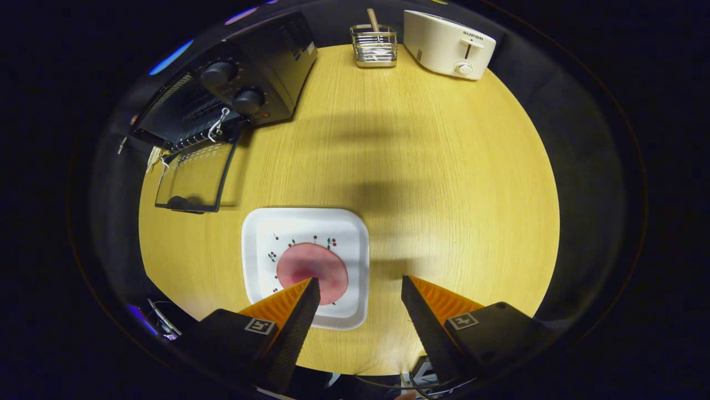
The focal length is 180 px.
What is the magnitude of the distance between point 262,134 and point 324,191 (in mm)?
166

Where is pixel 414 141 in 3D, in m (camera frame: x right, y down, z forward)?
(0.068, -0.094, 0.209)

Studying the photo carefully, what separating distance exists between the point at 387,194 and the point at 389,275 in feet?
0.36

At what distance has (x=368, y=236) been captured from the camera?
0.21m

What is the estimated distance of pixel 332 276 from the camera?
20.1 centimetres

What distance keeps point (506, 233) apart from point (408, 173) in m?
0.16

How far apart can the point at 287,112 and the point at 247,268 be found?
0.26 m

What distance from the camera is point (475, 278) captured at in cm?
18.3

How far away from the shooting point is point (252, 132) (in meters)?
0.25

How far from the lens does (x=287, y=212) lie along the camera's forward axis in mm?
216

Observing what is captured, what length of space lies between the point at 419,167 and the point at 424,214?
0.212 feet

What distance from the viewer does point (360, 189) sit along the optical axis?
8.38 inches

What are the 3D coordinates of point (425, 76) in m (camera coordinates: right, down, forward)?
(0.112, -0.257, 0.218)

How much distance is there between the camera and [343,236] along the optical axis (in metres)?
0.21

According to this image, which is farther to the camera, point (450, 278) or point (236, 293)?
point (236, 293)

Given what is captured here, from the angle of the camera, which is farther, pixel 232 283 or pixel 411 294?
pixel 232 283

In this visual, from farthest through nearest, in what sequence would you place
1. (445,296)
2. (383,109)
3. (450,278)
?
(383,109), (450,278), (445,296)

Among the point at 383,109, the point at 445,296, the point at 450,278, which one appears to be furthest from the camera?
the point at 383,109

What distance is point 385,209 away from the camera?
20.7 cm

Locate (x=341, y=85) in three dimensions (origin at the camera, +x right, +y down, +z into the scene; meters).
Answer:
(-0.031, -0.228, 0.233)

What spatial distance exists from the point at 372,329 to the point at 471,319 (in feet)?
0.61

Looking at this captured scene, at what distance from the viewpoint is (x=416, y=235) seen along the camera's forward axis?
0.20m

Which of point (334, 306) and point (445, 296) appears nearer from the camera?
point (445, 296)
